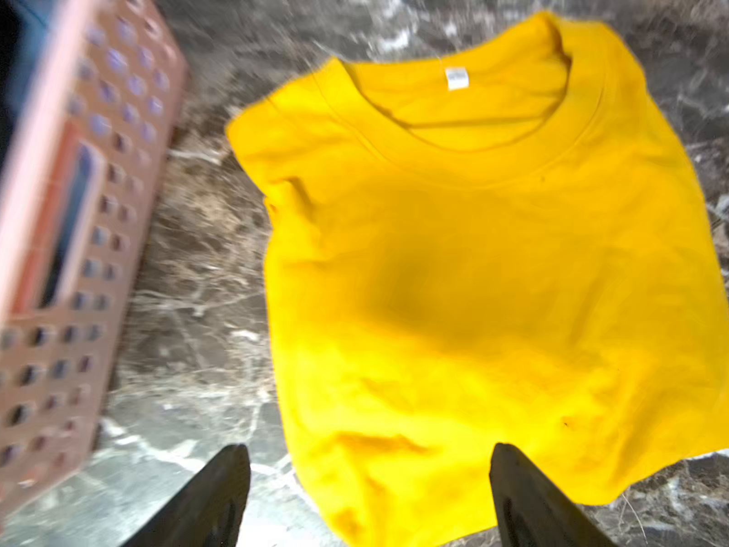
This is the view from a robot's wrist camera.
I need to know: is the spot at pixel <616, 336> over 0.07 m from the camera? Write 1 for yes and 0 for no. 1
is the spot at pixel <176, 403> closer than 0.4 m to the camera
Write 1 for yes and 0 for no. 1
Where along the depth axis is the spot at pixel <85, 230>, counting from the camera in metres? 0.141 m
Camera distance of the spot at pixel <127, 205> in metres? 0.165 m
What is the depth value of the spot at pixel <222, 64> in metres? 0.204 m
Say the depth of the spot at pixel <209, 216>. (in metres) 0.191 m
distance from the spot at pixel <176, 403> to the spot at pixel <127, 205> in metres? 0.106 m
